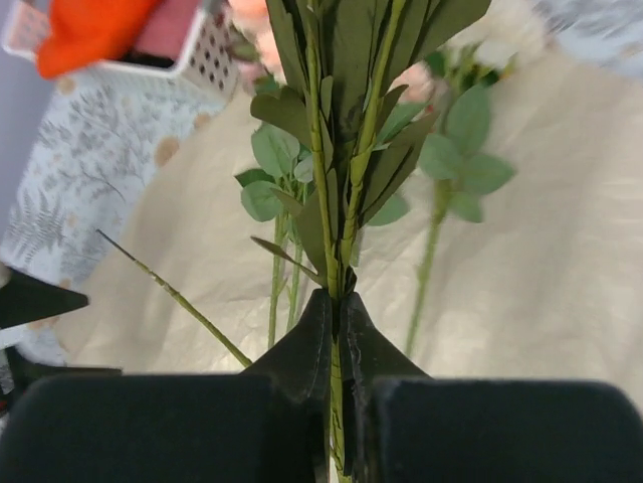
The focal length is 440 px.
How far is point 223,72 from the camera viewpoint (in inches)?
17.31

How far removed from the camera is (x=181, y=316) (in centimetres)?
44.3

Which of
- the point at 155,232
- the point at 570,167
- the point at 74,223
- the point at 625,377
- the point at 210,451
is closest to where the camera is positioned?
the point at 210,451

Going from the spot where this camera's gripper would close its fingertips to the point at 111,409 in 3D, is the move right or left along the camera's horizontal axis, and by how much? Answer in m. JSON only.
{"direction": "left", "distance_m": 0.022}

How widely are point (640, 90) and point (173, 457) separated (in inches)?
15.09

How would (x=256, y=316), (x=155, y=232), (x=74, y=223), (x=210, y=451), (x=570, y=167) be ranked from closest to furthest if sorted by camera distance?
(x=210, y=451)
(x=570, y=167)
(x=256, y=316)
(x=155, y=232)
(x=74, y=223)

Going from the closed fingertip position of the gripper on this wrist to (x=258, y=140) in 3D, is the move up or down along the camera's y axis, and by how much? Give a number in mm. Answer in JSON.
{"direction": "up", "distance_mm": 99}

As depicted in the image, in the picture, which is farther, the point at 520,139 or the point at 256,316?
the point at 256,316

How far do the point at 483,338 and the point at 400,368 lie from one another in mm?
271

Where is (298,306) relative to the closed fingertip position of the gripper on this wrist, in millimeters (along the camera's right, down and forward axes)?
(-26, 38, 242)

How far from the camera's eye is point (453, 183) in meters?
0.346

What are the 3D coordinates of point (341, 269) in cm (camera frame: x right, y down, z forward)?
(0.6, 0.9, 13.7)

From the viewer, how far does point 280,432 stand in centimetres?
4.0

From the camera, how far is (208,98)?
45.3cm

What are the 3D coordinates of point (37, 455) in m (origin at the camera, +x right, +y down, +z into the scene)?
(-0.020, 0.015, 0.031)

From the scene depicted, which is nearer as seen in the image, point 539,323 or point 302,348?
point 302,348

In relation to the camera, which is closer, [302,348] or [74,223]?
[302,348]

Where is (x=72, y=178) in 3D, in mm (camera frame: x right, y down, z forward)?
(-313, -79, 560)

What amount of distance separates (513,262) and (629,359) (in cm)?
9.9

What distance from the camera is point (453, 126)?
0.334 m

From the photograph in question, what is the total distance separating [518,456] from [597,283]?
32.6 centimetres

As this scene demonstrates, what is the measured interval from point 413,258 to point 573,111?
0.165 meters

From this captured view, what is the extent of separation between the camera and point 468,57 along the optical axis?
0.331 meters

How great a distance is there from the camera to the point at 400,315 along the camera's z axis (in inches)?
13.95

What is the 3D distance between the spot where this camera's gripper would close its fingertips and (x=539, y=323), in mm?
225

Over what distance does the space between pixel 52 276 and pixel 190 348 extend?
24.8cm

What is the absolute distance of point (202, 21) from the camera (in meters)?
0.395
